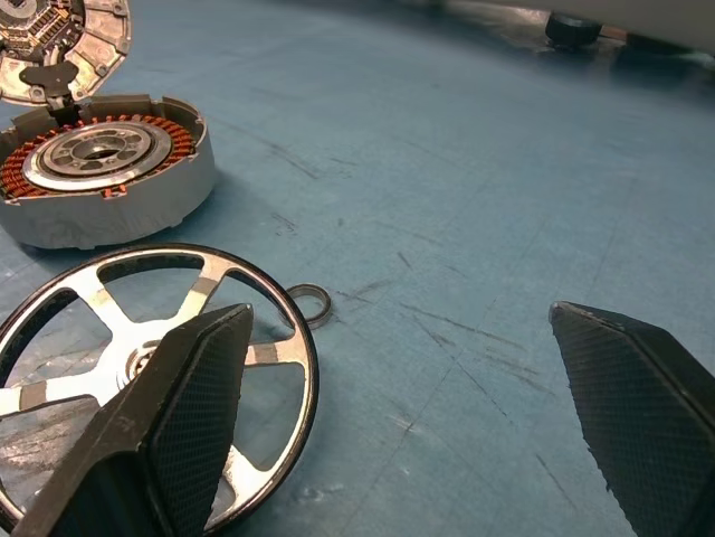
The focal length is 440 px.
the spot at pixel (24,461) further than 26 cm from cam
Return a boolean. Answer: False
